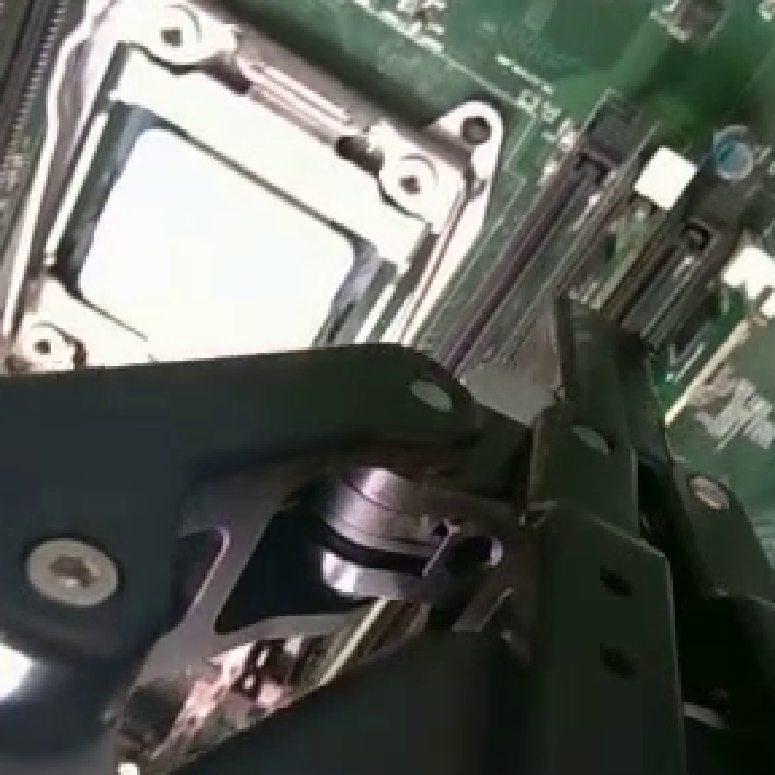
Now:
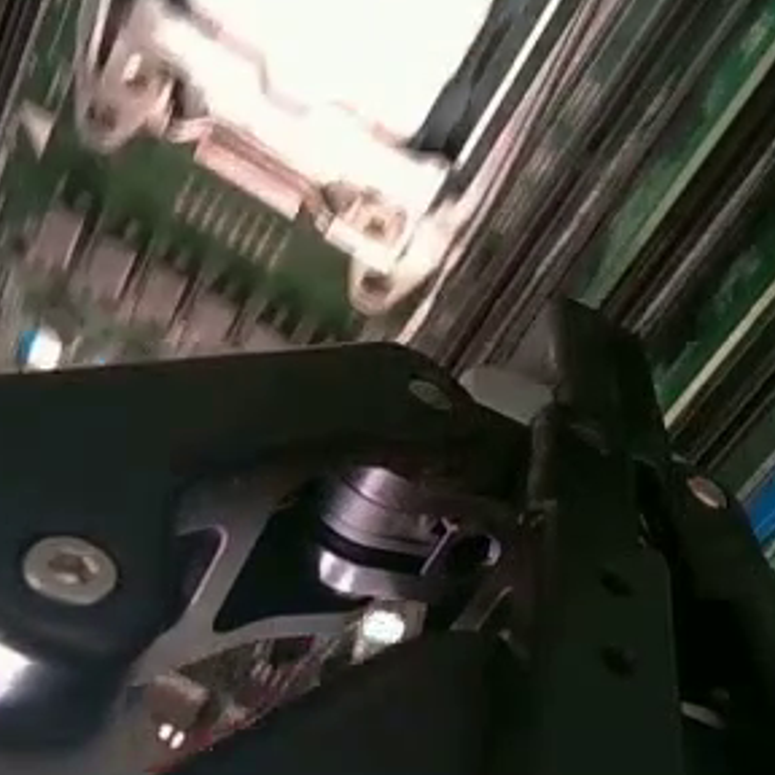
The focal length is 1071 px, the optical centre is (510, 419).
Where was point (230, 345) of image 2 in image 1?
hidden
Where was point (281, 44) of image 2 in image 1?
[161, 323]
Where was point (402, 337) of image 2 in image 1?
hidden
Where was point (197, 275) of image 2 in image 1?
hidden
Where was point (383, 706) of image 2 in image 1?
on the gripper
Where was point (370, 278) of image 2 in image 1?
hidden
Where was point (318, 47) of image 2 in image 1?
[192, 326]
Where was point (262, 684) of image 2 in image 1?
out of view
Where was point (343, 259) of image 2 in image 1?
hidden
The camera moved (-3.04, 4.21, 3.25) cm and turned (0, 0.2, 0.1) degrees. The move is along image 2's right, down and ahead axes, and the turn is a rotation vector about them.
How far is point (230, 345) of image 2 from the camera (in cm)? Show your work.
In image 1: hidden, so can't triangulate
Depth ≈ 20.4 cm
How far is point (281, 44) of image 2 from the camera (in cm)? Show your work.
In image 1: (161, 323)
Lens distortion: small
Corrected for the turn = (161, 323) rotated by (0, -0.2, -0.1) degrees = (157, 324)
Disparity in y = 324 - 44 = 280 px
Pixels from centre = 324 - 419 = -95 px
Depth = (focal length × move down - pixels from centre × move ahead) / disparity = (1071 × 4.21 - (-95) × 3.25) / 280 = (4508.91 - (-308.75)) / 280 = 4817.66 / 280 = 17.2 cm
